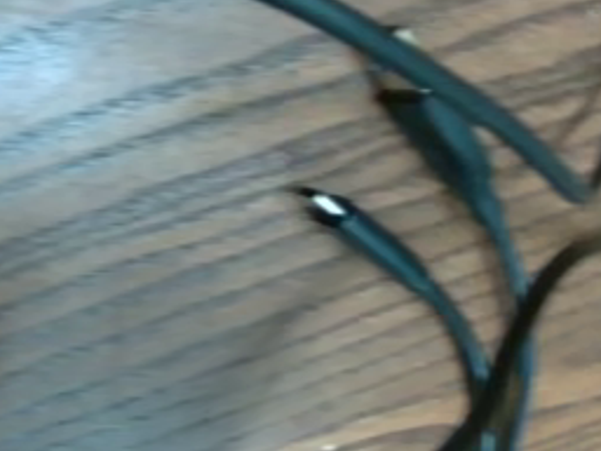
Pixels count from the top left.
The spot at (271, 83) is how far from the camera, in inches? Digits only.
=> 5.7
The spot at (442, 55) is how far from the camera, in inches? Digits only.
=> 6.3
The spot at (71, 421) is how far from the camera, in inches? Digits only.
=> 5.5
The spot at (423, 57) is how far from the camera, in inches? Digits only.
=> 6.2
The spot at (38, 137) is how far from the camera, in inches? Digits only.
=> 5.0
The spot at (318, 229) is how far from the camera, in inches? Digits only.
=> 6.2
